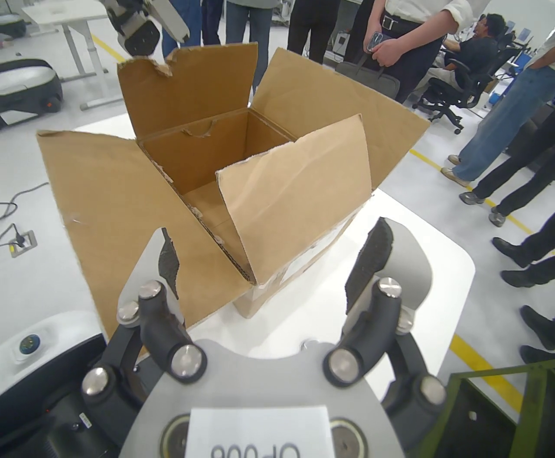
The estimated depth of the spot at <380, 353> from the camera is 61 millimeters.
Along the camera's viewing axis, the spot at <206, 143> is 418 millimeters out.
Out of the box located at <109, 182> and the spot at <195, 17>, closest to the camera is the box located at <109, 182>.
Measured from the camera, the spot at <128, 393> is 61 millimeters away.
